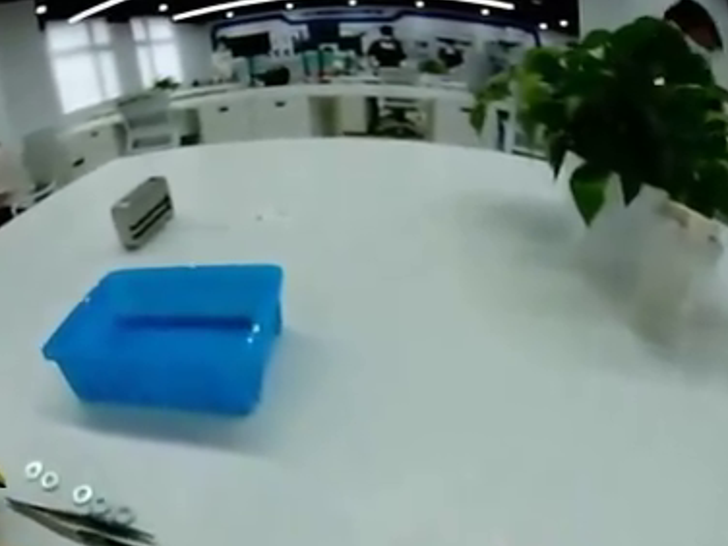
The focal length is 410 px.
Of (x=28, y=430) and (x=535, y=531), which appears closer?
(x=535, y=531)

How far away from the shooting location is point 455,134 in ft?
8.238

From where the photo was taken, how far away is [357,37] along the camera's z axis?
492.2 centimetres

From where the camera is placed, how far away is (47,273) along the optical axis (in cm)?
44.3

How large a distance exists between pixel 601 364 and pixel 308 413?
0.262m

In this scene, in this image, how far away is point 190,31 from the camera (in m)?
5.490

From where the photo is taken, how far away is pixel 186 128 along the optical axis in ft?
9.310

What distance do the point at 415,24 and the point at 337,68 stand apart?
124.7 centimetres

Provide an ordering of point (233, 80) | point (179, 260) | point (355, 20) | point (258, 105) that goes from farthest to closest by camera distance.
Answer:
1. point (233, 80)
2. point (355, 20)
3. point (258, 105)
4. point (179, 260)

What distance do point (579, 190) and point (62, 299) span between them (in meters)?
0.614

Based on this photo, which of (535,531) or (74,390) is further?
(74,390)

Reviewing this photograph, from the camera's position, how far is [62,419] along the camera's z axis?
9.26 inches

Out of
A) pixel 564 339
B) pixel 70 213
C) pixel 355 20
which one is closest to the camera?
pixel 564 339

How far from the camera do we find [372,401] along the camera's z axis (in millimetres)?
274

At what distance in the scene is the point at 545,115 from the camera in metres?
0.470

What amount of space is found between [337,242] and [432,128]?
237.8 centimetres

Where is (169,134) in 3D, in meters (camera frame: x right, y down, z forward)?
(-1.335, -1.080, 2.648)

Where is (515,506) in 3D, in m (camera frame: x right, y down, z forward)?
(0.099, 0.130, 0.205)

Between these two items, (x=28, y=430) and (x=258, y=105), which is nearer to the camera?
(x=28, y=430)

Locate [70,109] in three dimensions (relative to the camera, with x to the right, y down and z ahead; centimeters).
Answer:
(-335.6, -227.4, 383.8)

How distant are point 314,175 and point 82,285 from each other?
44.6 cm

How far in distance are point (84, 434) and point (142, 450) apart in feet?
0.179

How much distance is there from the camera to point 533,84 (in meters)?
0.474
